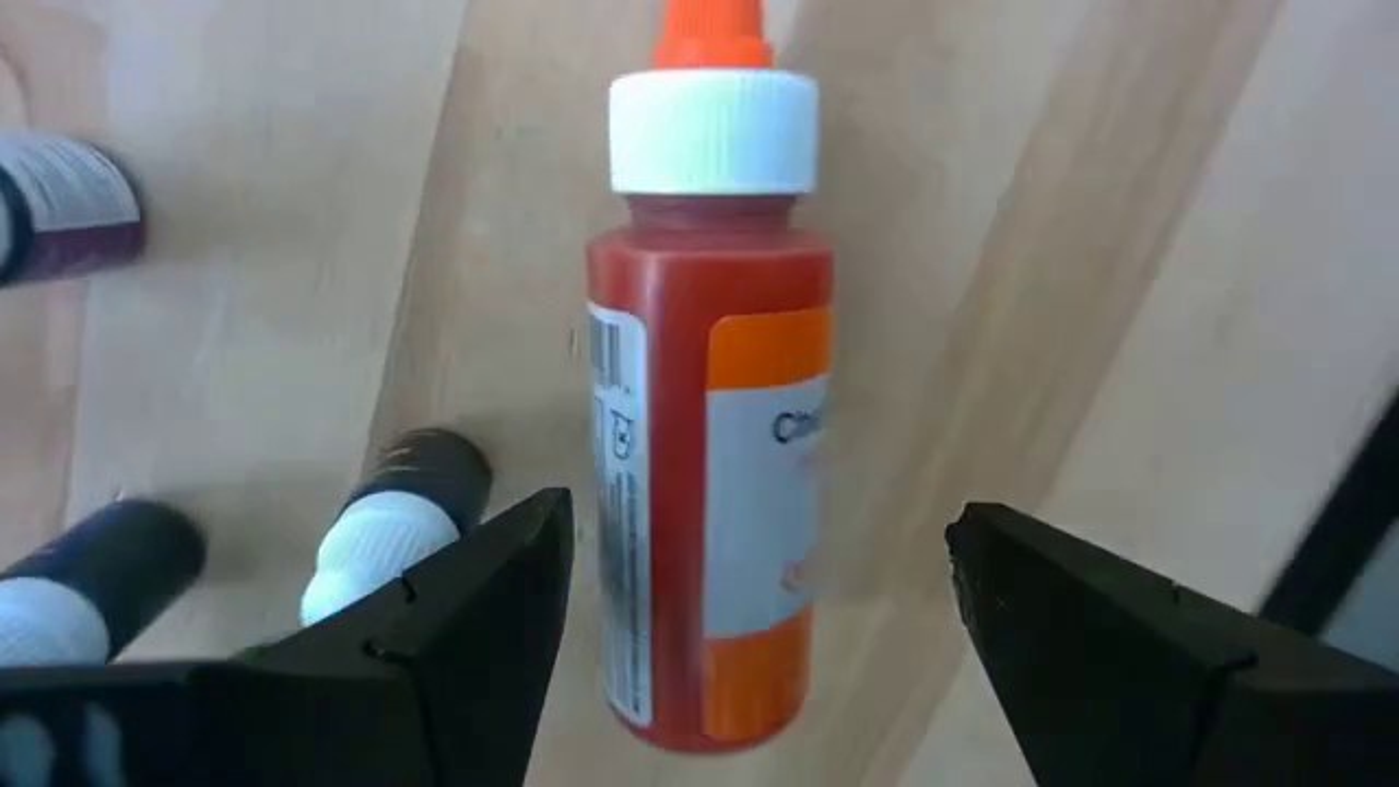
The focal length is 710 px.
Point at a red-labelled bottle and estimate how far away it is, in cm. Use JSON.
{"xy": [707, 274], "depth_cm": 8.5}
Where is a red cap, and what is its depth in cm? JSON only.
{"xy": [711, 40], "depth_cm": 8.7}
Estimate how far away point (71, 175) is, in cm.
9.2
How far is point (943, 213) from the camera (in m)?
0.12
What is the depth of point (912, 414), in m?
0.13
